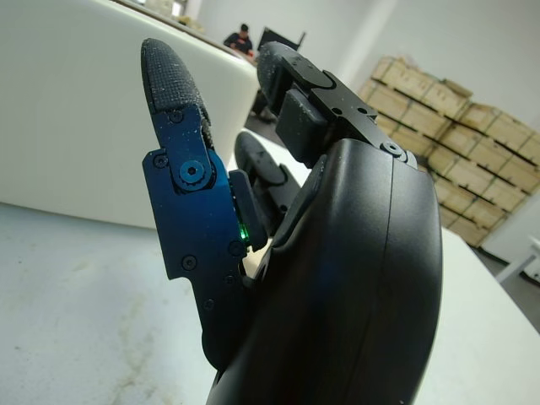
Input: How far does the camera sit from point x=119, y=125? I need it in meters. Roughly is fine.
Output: 0.18 meters
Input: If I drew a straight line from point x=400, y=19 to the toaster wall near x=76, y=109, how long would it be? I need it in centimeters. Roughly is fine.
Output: 361 centimeters
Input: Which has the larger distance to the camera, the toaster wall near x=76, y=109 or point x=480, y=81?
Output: point x=480, y=81
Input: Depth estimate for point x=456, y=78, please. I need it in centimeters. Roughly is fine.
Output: 276 centimeters
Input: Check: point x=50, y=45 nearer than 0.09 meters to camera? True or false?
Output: false
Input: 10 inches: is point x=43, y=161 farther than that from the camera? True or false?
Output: false
